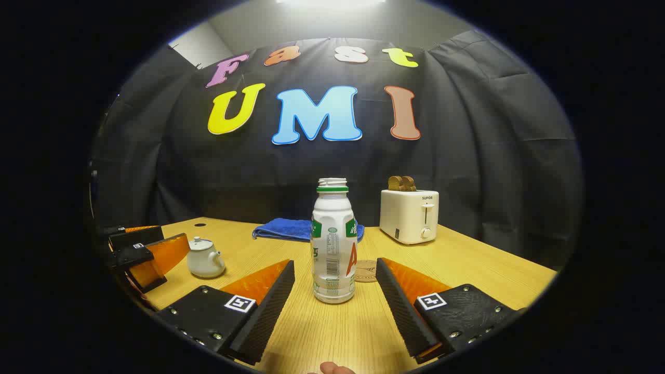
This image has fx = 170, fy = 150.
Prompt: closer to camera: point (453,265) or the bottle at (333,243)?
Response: the bottle at (333,243)

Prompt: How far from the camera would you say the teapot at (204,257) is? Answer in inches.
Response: about 7.4in

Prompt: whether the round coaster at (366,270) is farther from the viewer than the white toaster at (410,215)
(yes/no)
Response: no

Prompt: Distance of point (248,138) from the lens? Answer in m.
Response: about 0.606m

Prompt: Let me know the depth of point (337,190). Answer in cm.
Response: about 17.6cm

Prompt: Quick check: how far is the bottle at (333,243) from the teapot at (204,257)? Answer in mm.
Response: about 220mm

